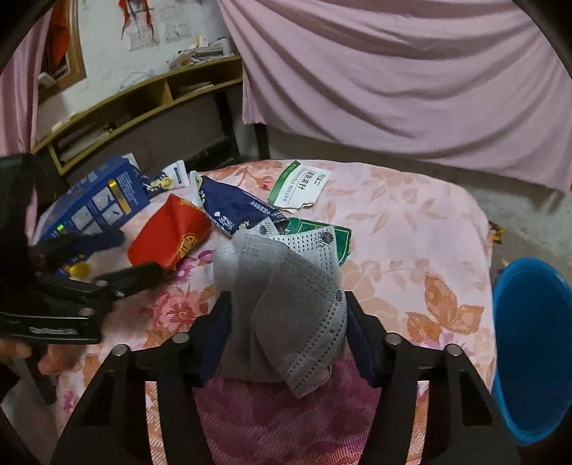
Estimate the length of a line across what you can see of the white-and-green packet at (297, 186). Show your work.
Physical span ≈ 5.0 cm
Opposite edges: (278, 176), (318, 197)
Span in pixels = √((318 − 278)² + (197 − 176)²) = 45 px
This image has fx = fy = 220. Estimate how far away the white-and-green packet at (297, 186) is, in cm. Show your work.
Depth = focal length × physical span ÷ span in pixels = 220 × 5.0 ÷ 45 = 24.4 cm
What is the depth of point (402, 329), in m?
0.12
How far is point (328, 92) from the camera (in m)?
0.80
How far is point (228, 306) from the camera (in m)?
0.10
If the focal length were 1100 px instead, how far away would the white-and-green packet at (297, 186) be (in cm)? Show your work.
Depth = focal length × physical span ÷ span in pixels = 1100 × 5.0 ÷ 45 = 122.2 cm
